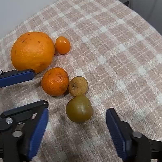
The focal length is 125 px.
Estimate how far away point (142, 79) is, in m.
0.157
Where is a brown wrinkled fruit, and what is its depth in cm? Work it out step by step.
Position in the image: (78, 86)
Edges: (68, 88), (88, 84)
Apparent span = √((88 - 68)² + (88 - 84)²) = 20 px
Actual span ≈ 2.7 cm
Depth = focal length · actual span / apparent span = 125 · 2.7 / 20 = 16.9 cm
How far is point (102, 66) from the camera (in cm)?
18.0
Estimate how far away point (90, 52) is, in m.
0.194
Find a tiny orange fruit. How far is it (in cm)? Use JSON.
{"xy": [63, 45], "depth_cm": 19.3}
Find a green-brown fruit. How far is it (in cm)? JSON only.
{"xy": [79, 109], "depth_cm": 14.2}
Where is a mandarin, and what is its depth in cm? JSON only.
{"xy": [55, 81], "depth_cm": 15.7}
